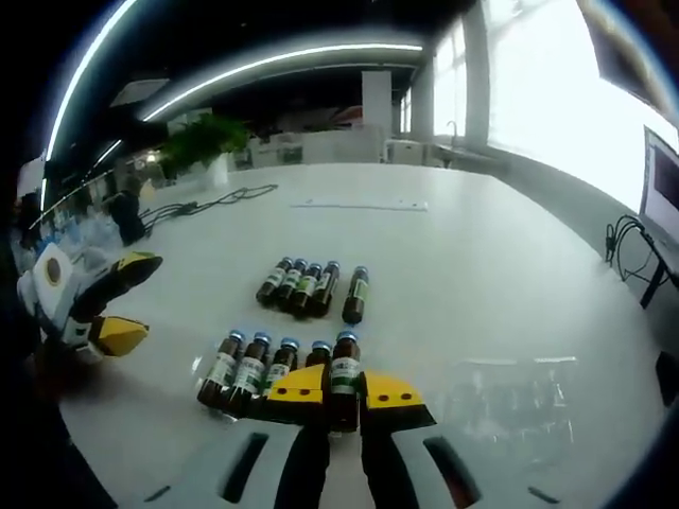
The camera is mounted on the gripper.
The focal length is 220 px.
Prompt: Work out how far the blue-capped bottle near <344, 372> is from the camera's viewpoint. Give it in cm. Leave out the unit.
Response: 10.7

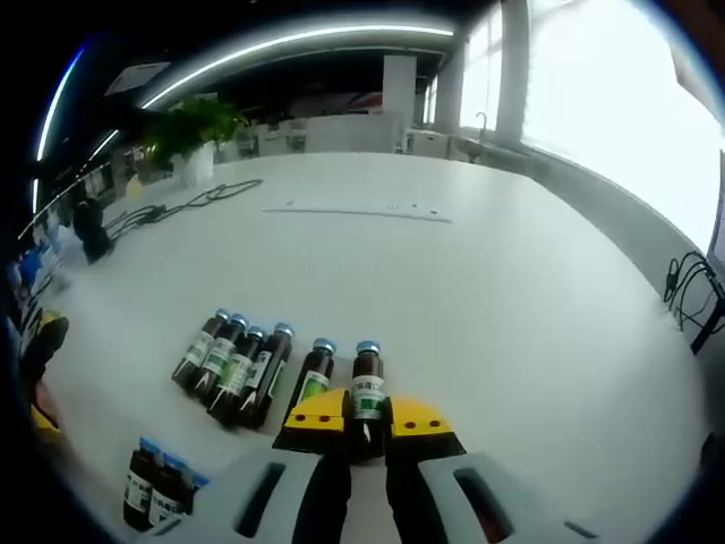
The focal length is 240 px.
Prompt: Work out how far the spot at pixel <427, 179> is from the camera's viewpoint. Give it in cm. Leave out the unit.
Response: 49.7

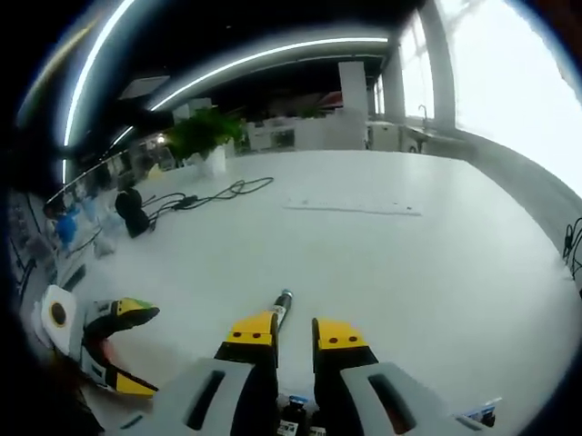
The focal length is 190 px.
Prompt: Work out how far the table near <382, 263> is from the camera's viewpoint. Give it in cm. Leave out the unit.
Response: 25.0

